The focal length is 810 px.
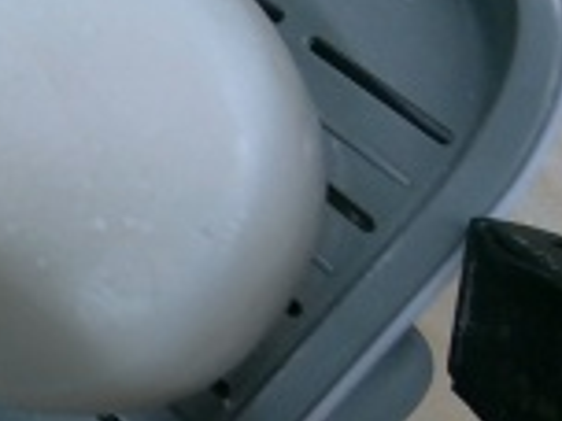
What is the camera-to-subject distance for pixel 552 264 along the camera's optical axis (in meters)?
0.088

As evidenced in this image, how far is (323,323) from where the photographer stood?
0.386 feet

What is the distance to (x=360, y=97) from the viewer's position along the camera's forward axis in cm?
12.8

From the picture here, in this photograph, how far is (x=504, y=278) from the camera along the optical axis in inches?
3.63

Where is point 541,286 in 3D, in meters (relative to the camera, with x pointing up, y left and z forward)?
(-0.008, -0.025, 0.086)

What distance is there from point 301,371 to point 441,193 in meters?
0.031

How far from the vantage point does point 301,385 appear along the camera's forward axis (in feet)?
0.384

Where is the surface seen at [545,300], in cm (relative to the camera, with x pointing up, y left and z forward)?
(-0.9, -2.5, 8.6)

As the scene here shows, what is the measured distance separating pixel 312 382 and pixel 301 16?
56 mm

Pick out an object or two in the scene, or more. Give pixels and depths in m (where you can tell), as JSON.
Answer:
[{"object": "grey slotted soap dish", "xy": [452, 16], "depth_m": 0.126}, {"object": "white rounded soap bar", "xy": [79, 164]}]

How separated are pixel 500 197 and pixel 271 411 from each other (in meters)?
0.043

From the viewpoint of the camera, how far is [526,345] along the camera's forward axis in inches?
3.53

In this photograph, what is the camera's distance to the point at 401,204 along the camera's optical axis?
0.127 metres

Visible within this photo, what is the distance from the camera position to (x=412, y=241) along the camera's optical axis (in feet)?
0.352
